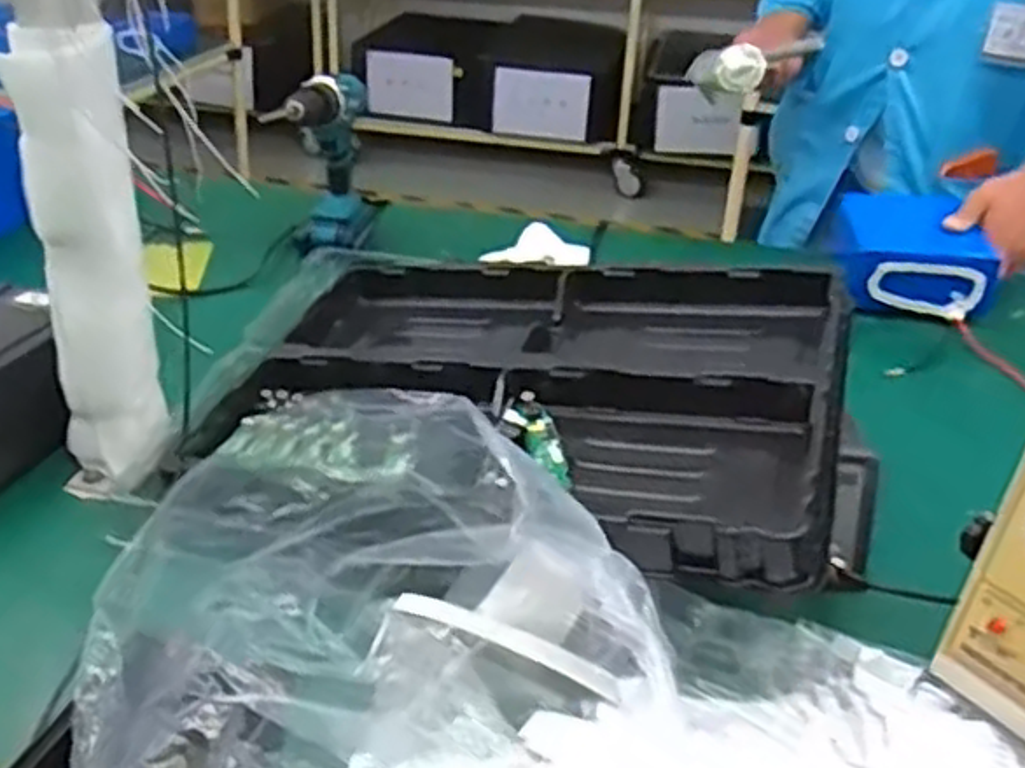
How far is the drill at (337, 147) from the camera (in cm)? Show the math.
Edges: (320, 73), (332, 251)
True size ≈ 20.5 cm
Apparent size = √((332 - 320)² + (251 - 73)²) = 178 px
Focal length ≈ 1010 px
Depth = focal length × true size / apparent size = 1010 × 20.5 / 178 = 116.3 cm
